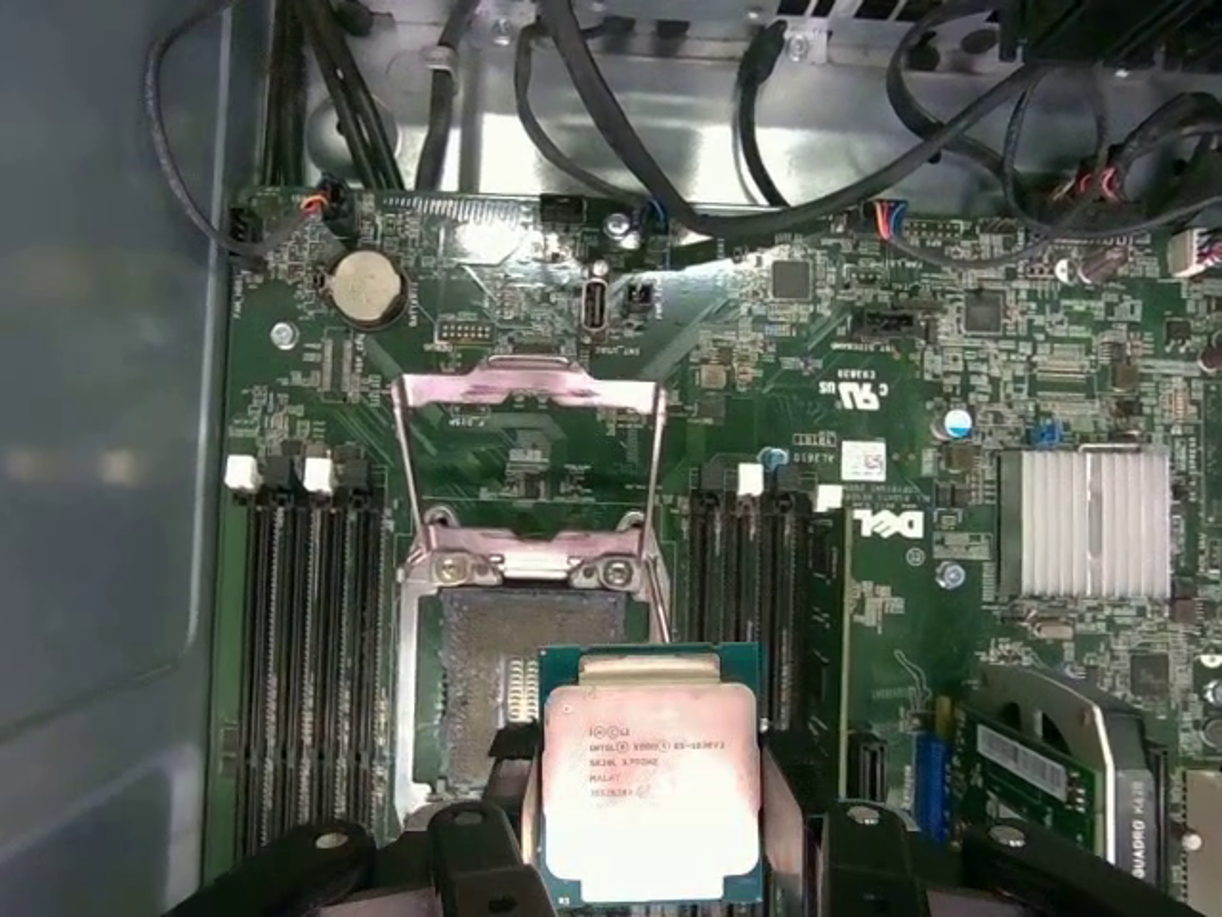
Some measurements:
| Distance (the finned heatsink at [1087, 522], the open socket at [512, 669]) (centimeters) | 17.0 |
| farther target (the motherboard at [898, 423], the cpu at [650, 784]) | motherboard |
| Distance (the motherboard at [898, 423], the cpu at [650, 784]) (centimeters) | 13.2 |
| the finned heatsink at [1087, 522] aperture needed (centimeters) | 4.8 |
